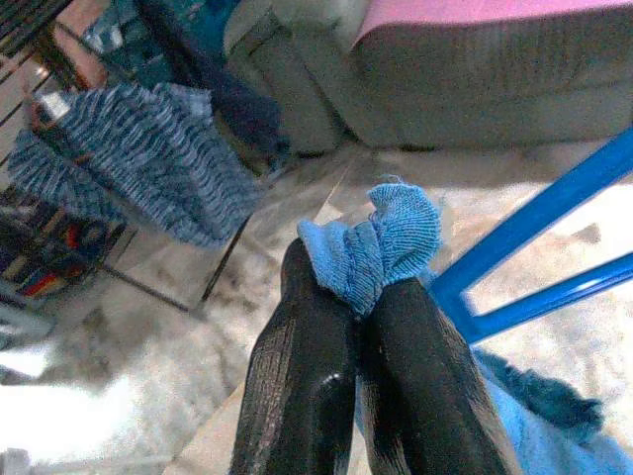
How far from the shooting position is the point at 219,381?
104.6cm

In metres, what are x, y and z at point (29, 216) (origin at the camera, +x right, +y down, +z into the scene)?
(-0.743, -0.049, 1.022)

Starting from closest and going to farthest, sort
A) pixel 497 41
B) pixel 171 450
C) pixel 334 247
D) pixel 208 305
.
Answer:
pixel 334 247 → pixel 497 41 → pixel 171 450 → pixel 208 305

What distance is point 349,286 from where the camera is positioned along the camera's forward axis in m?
0.07

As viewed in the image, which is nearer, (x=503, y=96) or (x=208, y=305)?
(x=503, y=96)

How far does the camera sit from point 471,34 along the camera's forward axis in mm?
795

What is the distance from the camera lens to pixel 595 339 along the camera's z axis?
755 mm

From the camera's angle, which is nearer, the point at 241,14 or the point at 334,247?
the point at 334,247

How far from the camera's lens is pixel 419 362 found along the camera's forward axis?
0.06m

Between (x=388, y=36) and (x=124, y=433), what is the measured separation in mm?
1199

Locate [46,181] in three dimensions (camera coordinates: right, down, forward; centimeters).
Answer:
(-49.1, -9.7, 72.0)

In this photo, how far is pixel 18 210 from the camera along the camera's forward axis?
1022 mm

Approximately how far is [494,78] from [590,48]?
0.17 m

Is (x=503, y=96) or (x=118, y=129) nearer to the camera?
(x=118, y=129)

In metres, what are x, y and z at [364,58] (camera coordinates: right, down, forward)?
(0.105, -0.414, 0.939)

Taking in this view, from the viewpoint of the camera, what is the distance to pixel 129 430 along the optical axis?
1073 millimetres

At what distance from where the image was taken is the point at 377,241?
7.6cm

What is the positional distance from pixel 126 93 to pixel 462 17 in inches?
25.48

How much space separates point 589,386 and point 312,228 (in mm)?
849

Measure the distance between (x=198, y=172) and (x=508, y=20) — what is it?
647 millimetres

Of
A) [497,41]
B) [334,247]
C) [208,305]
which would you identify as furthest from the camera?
[208,305]

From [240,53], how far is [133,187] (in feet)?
1.92

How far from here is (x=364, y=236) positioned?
0.08m
